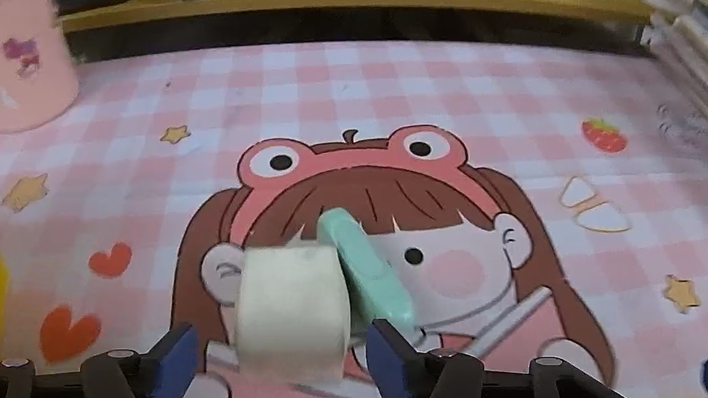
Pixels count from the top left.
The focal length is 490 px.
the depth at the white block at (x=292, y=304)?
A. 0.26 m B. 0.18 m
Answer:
B
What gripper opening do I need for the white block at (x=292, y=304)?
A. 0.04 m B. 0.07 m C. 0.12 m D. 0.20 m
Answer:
A
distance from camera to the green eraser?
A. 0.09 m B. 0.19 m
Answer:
B
